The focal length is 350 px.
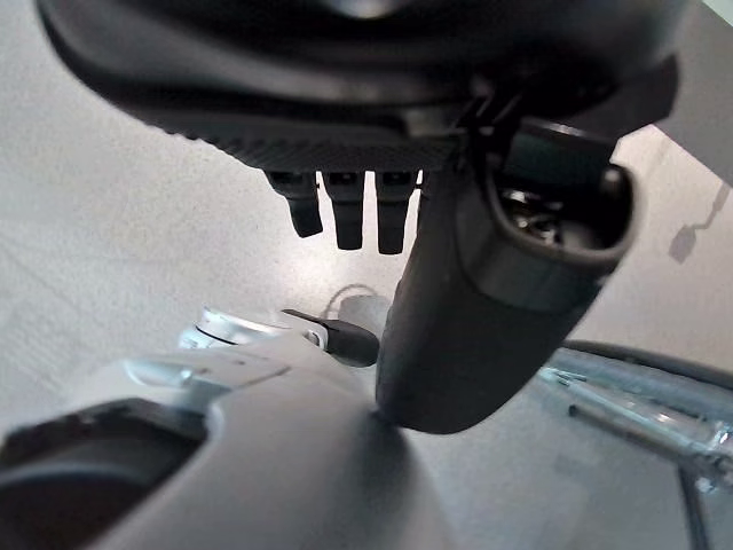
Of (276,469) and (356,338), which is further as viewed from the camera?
(356,338)

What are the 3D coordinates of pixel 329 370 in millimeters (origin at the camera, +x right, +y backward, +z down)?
(-28, -179, 43)

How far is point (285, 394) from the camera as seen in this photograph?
105 millimetres

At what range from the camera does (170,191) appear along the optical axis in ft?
1.886

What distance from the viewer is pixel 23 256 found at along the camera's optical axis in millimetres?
549

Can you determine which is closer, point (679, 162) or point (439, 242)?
point (439, 242)

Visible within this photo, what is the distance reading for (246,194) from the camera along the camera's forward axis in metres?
0.586

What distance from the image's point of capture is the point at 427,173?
71mm

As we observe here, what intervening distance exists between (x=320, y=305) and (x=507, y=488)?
0.444m

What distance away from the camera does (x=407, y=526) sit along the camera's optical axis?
8.4 cm

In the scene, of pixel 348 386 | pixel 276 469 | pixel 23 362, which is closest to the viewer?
pixel 276 469

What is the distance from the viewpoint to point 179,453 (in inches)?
2.64

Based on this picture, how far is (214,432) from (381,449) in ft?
0.152

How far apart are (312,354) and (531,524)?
1.942ft

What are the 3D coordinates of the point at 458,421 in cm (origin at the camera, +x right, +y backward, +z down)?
(1.8, -8.2, 3.2)

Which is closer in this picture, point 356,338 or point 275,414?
point 275,414

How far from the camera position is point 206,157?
1.913ft

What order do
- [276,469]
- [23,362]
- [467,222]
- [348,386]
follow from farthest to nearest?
[23,362] → [348,386] → [276,469] → [467,222]

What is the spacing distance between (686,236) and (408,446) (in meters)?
0.756

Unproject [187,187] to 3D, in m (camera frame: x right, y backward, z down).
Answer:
(-0.325, -0.578, -0.166)

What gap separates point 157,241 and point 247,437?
23.83 inches

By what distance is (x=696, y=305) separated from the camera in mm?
620

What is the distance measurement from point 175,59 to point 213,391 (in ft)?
0.244
